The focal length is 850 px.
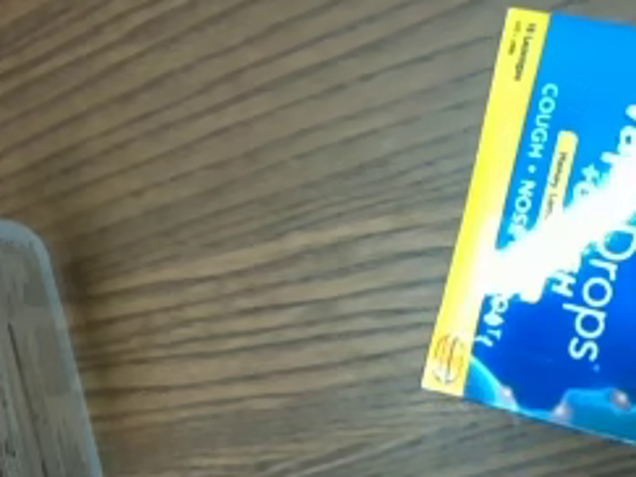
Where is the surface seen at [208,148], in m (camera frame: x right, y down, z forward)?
(-0.037, -0.031, 0.303)

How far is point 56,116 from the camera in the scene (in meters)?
0.326

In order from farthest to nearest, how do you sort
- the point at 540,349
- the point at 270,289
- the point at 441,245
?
the point at 270,289 → the point at 441,245 → the point at 540,349

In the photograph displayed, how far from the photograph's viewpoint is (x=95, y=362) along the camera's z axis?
0.316 m

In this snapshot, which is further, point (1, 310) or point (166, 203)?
point (166, 203)

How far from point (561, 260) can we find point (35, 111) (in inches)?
8.06

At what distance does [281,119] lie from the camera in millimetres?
294

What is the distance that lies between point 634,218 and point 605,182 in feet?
0.041

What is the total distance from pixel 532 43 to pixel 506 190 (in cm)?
4.2

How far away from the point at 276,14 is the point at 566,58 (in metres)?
0.108

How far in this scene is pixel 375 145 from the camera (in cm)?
28.2

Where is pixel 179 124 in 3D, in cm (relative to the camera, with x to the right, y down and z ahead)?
(-4.7, -3.9, 30.8)

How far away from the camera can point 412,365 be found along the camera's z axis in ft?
0.898

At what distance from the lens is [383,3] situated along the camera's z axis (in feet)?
0.927

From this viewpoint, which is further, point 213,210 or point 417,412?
point 213,210

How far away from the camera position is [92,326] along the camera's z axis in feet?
1.039

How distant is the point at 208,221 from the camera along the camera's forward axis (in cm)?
30.2

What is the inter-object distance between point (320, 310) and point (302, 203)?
37 mm

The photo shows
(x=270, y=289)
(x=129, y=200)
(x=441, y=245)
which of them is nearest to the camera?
(x=441, y=245)

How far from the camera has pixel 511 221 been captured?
234mm

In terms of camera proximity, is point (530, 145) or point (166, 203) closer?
point (530, 145)

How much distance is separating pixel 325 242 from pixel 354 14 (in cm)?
7.6

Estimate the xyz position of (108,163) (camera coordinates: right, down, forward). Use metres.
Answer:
(-0.074, -0.026, 0.317)
